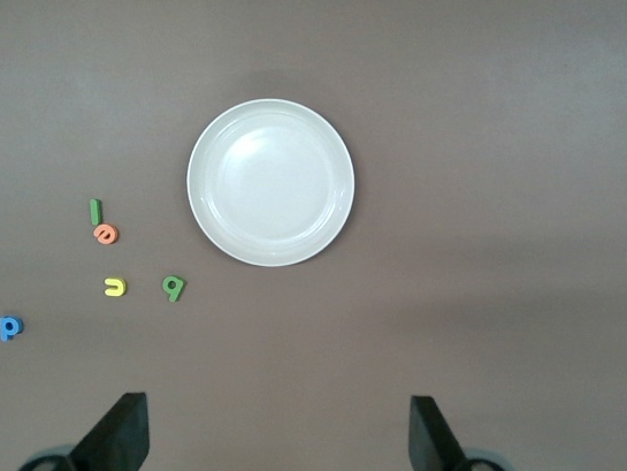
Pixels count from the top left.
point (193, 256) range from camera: 572 mm.
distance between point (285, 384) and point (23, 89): 496 mm.
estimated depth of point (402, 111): 540 mm.
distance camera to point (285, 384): 601 mm.
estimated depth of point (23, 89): 537 mm.
